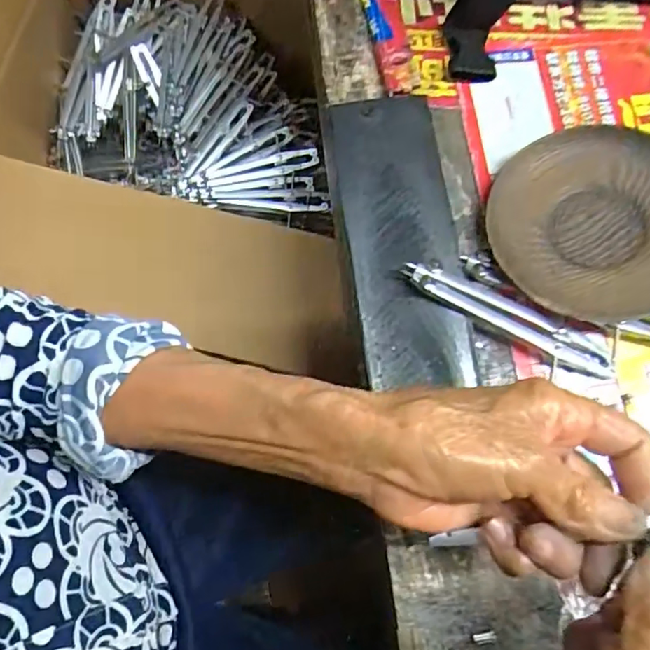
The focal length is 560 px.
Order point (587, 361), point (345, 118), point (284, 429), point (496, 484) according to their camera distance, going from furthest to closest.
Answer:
point (345, 118), point (587, 361), point (284, 429), point (496, 484)

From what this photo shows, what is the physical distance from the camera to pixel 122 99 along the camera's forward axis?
61.9 cm

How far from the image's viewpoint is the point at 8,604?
214 mm

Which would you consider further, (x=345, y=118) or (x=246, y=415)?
(x=345, y=118)

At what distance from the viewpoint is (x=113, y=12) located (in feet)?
2.09

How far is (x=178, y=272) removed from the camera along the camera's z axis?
0.56 metres

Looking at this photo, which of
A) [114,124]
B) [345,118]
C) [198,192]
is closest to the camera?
[345,118]

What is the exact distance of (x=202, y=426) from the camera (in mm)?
226

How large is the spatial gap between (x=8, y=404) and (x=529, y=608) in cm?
25.7

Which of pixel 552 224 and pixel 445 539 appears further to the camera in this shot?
pixel 552 224

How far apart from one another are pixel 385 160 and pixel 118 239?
325 mm

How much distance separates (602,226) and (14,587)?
332 millimetres

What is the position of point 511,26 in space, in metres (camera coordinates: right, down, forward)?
(0.122, -0.194, 0.365)

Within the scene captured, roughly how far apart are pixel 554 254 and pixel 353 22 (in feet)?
0.64

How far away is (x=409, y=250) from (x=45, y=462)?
0.696 feet

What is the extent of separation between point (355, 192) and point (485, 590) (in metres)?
0.22

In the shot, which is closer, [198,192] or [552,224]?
[552,224]

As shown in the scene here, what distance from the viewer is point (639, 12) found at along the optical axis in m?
0.38

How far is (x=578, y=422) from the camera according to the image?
21.4cm

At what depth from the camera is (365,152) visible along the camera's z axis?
32.0 centimetres

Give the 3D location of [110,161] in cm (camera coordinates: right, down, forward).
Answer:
(-25.1, -19.1, 65.6)

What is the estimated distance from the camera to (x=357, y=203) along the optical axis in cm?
31.4

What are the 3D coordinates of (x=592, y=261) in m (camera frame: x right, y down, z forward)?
(0.147, -0.035, 0.308)
